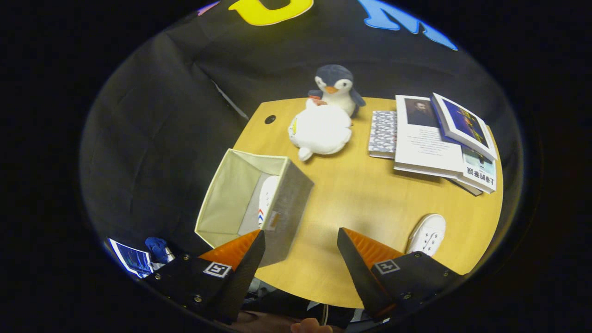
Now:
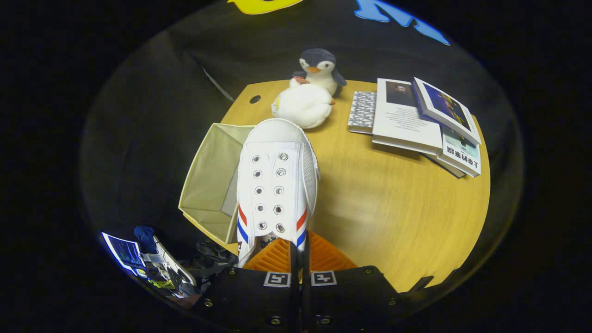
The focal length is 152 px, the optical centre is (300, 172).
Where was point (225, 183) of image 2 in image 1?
[242, 208]
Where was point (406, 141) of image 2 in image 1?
[429, 168]
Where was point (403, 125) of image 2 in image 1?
[426, 150]
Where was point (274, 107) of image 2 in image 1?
[290, 131]
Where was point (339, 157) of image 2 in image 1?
[360, 184]
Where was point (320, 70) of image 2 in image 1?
[338, 90]
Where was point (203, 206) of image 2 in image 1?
[220, 229]
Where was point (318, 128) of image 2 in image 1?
[338, 153]
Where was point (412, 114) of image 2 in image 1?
[434, 136]
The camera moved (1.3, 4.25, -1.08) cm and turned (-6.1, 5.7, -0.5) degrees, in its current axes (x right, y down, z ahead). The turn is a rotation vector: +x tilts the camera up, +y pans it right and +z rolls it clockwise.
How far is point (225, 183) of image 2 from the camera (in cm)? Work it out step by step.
In image 1: (242, 208)
Lens distortion: too large to triangulate
Depth by eye ≈ 45.3 cm
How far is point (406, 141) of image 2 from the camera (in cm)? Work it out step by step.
In image 1: (429, 168)
Lens distortion: too large to triangulate
Depth by eye ≈ 26.2 cm
